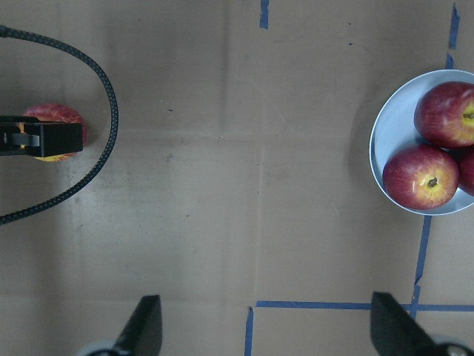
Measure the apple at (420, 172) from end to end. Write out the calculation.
Actual span ~ 7.6 cm
Edges: (420, 144), (420, 209)
Span in the image = 209 - 144 = 65 px
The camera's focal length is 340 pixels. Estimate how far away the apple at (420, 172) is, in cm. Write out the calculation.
Distance from the camera = focal length * actual span / span in the image = 340 * 7.6 / 65 = 39.8 cm
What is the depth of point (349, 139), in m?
0.449
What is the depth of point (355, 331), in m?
0.504
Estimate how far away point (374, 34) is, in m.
0.424
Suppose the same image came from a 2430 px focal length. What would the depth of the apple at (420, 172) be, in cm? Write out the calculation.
Distance from the camera = focal length * actual span / span in the image = 2430 * 7.6 / 65 = 284.1 cm
